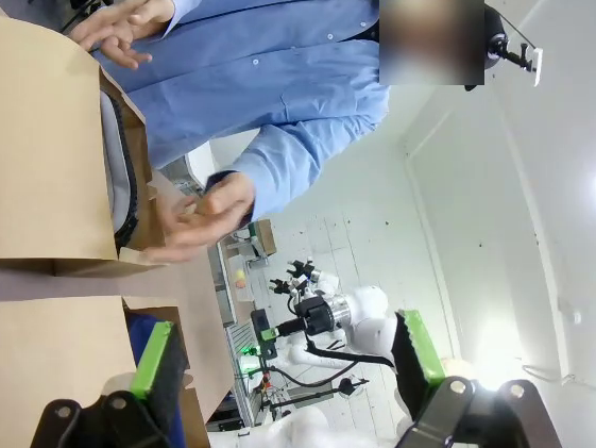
Q: closer to camera: the spot at (117, 208) or the spot at (514, 89)?
A: The spot at (117, 208).
Q: Next, the distance between the spot at (117, 208) and the spot at (84, 336).
A: 0.17 meters.
Q: how far away is the spot at (583, 93) from the camera in this shot
A: 1.40 meters.
Q: What is the true 3D distance from the spot at (583, 93) to the spot at (514, 89)?
A: 0.55 meters.
